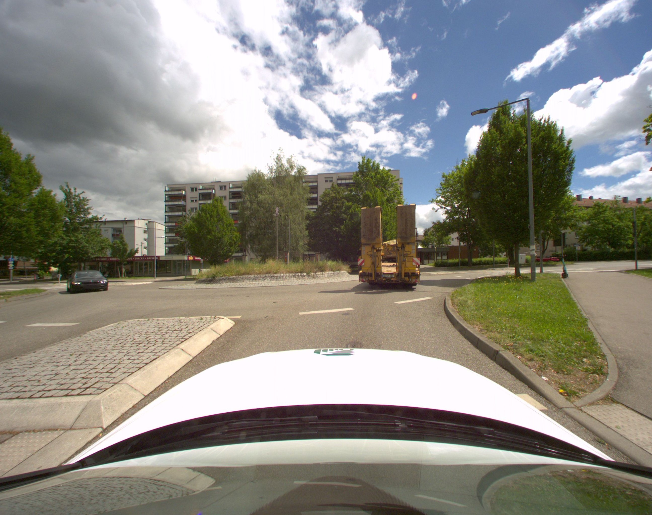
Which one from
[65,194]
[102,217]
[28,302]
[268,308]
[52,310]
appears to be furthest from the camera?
[102,217]

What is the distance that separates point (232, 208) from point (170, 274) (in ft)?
87.4

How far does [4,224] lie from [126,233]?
82.9m

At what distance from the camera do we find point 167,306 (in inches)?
319

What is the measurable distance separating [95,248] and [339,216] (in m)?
39.7

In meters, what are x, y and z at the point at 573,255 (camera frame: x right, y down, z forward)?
(47.44, -0.02, 47.66)

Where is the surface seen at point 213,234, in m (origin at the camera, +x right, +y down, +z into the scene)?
(-14.26, -2.60, 29.75)

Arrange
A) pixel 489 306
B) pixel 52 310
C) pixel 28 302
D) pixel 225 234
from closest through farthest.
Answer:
pixel 489 306 < pixel 52 310 < pixel 28 302 < pixel 225 234

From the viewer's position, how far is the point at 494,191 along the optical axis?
520 inches

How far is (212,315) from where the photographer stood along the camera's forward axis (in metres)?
5.57

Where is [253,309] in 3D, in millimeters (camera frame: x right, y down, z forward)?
(-2200, 1503, 6995)

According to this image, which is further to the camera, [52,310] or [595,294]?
[52,310]

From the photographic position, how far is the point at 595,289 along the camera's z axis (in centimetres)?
844

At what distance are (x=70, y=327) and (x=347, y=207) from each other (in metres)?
33.2

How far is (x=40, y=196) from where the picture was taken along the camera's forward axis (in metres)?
14.1

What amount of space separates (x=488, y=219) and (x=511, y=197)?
156 centimetres

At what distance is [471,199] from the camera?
1490 cm

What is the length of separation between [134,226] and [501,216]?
98.7 meters

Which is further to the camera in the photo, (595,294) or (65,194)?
(65,194)

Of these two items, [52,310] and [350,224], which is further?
[350,224]

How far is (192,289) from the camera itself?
12159 mm

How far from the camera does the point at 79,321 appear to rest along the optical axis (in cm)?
635

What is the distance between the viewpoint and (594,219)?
4552 centimetres
